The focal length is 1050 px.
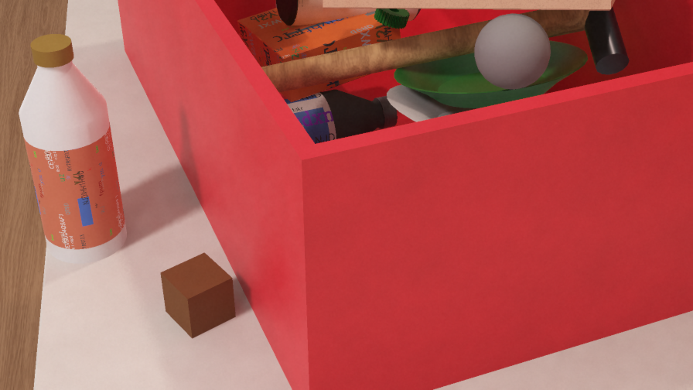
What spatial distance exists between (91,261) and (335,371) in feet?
0.890

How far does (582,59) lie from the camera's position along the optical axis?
85.0 cm

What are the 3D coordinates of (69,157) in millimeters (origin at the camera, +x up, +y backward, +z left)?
(29, -808, 214)

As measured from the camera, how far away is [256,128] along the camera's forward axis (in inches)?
26.69

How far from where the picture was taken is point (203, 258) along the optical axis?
0.810 meters

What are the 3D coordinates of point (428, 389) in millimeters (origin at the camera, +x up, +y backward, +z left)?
(-139, -748, -59)

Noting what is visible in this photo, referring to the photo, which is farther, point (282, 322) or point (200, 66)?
point (200, 66)

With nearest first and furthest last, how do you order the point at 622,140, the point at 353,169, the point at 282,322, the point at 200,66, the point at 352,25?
the point at 353,169 → the point at 622,140 → the point at 282,322 → the point at 200,66 → the point at 352,25

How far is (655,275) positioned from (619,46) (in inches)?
7.43

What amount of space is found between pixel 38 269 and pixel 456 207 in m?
1.741

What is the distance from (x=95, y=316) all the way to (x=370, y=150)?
31.7 centimetres

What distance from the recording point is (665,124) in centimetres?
69.2

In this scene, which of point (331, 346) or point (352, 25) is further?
point (352, 25)

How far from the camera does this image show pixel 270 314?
76.3 cm

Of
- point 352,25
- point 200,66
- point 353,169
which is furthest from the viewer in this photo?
point 352,25

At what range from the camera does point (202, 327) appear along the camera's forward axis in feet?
2.609

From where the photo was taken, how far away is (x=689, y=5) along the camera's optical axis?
84.8 cm

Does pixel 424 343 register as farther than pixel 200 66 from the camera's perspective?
No

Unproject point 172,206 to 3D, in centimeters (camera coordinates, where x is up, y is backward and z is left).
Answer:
(-1.0, -93.3, 15.5)

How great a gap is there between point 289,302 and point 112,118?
0.435 meters

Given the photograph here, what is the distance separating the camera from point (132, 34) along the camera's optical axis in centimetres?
109.3

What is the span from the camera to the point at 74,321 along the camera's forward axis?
0.810 meters

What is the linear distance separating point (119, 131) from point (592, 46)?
1.531 ft
